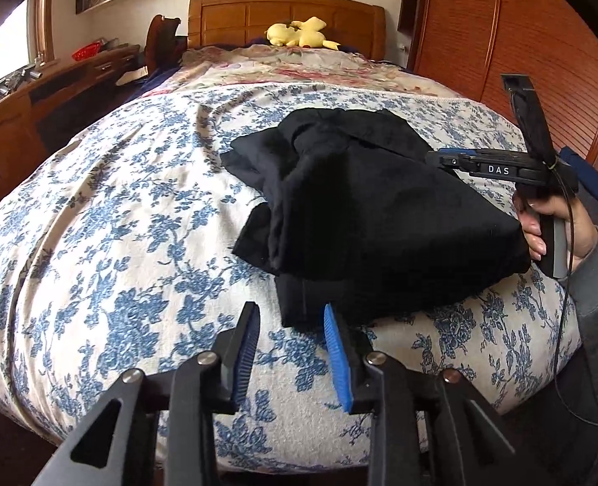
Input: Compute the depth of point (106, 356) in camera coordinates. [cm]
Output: 11.8 cm
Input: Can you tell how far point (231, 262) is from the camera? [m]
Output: 0.189 m
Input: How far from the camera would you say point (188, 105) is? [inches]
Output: 18.6 in
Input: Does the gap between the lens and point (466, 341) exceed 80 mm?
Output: Yes
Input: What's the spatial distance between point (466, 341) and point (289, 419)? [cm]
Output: 13.6 cm
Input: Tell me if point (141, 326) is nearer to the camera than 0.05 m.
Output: No
